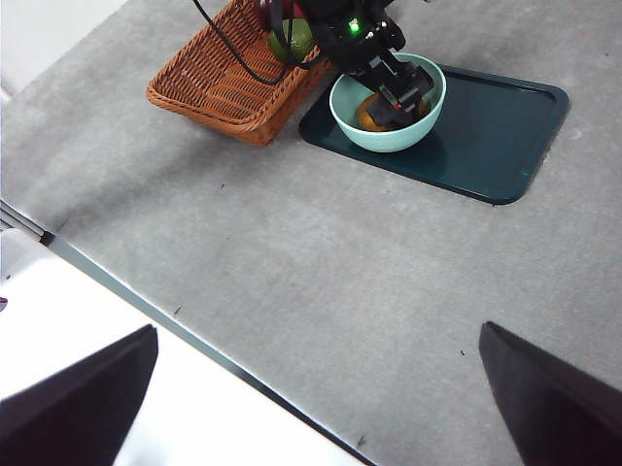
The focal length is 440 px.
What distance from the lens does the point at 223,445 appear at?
363mm

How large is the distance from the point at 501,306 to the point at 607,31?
372mm

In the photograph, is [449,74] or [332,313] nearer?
[332,313]

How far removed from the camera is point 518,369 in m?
0.10

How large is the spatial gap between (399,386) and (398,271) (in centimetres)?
10.4

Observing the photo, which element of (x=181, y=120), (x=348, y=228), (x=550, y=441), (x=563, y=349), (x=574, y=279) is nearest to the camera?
(x=550, y=441)

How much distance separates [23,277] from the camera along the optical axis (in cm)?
51.2

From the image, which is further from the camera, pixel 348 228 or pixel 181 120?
pixel 181 120

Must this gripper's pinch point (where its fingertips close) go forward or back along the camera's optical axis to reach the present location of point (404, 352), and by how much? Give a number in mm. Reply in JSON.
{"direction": "forward", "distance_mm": 247}

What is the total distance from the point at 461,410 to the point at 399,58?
357 millimetres

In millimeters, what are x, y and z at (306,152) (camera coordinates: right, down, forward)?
(-14, -93, 516)

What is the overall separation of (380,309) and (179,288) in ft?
0.69

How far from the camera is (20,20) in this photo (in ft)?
4.06

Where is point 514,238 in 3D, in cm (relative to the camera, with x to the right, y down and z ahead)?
(17.8, 0.6, 40.1)

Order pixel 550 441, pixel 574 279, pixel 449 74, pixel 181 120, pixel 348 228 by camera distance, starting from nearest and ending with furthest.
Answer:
1. pixel 550 441
2. pixel 574 279
3. pixel 348 228
4. pixel 449 74
5. pixel 181 120

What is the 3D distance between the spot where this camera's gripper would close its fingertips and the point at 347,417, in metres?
0.26

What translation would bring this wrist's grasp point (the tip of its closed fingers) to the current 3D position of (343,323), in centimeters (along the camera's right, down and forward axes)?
(2.1, 5.3, 27.2)

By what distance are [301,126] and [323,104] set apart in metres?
0.04

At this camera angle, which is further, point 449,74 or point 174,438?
point 449,74

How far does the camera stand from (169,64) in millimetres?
563

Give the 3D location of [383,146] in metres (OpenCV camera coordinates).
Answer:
(0.066, -0.087, 0.446)

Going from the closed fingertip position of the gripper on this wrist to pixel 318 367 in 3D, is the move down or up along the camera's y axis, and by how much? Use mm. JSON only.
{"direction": "down", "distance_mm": 88}

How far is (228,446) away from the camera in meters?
0.36

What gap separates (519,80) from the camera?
1.608 feet

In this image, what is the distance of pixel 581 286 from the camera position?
36.5 centimetres

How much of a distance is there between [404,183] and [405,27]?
0.26 m

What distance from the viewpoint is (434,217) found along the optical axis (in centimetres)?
43.1
